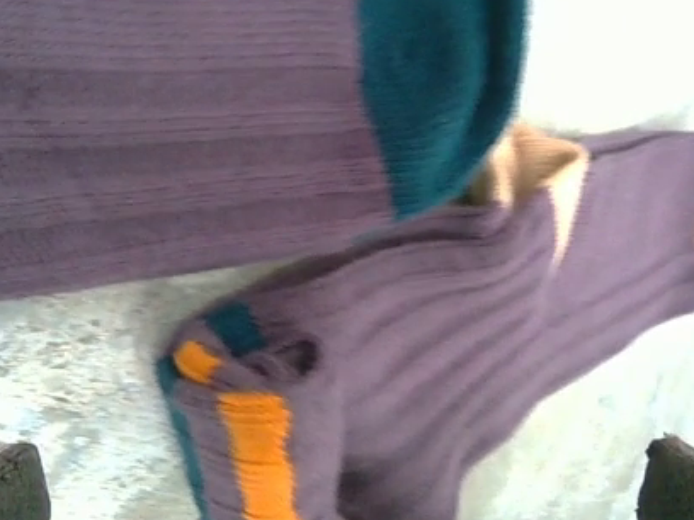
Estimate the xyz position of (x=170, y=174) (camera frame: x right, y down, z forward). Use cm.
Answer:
(-3.0, -1.4, 11.1)

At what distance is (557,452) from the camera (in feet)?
0.891

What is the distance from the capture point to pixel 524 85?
7.72 inches

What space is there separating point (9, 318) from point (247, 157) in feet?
0.161

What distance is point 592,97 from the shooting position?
8.86 inches

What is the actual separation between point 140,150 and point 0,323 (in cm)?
3.7

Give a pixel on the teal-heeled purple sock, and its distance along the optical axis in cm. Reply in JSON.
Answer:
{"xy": [84, 62], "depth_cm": 9.9}

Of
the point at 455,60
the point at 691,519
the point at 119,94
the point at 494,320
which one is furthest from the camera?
the point at 494,320

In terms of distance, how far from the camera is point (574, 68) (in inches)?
8.36

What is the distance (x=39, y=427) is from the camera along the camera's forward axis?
0.390 feet

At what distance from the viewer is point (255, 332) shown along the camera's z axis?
135mm

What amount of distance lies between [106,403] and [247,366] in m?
0.029

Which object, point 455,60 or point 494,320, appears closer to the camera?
point 455,60

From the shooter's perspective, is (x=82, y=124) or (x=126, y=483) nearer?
(x=82, y=124)

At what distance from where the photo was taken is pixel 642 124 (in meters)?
0.255

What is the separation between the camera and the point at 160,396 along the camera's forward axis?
0.135 meters

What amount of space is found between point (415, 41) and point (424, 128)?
0.056 feet

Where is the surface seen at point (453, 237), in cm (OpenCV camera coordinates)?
(2.7, -0.6, 17.2)
